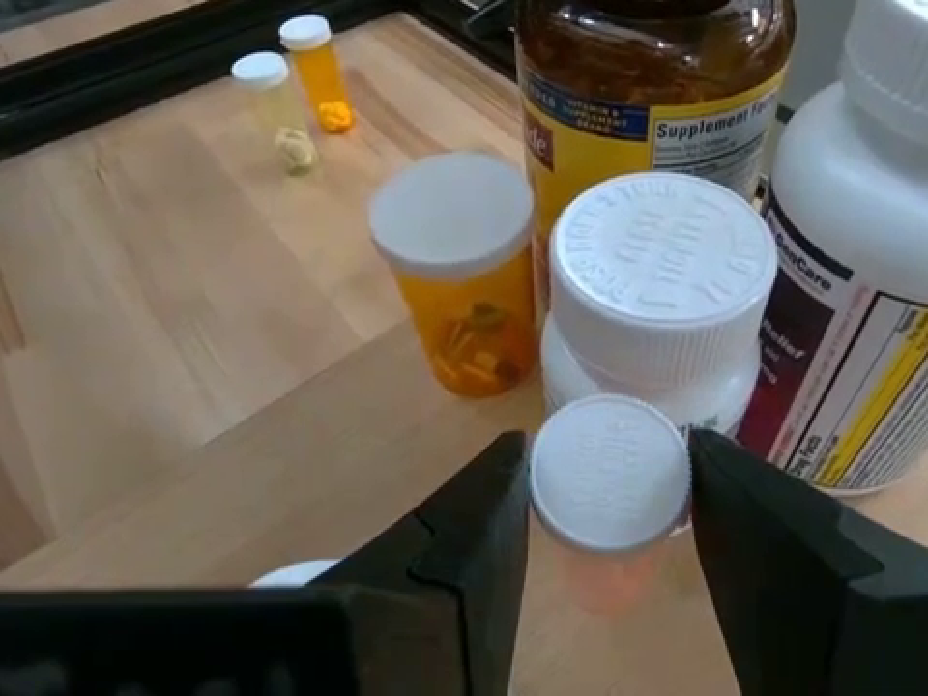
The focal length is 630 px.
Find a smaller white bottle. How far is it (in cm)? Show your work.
Position in the image: (664, 254)
Endpoints: (551, 284), (763, 310)
Size in the image = sqrt((763 - 551)^2 + (310 - 284)^2) = 214 px
Real size: about 3.9 cm
Distance from the camera = focal length * real size / size in the image = 630 * 3.9 / 214 = 11.5 cm
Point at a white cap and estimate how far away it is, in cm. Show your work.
Position in the image: (608, 461)
Endpoints: (609, 395), (609, 551)
Size in the image = 551 - 395 = 156 px
Real size: about 2.5 cm
Distance from the camera = focal length * real size / size in the image = 630 * 2.5 / 156 = 10.1 cm
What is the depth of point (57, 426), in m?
0.26
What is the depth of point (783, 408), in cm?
16.0
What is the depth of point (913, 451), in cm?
16.3
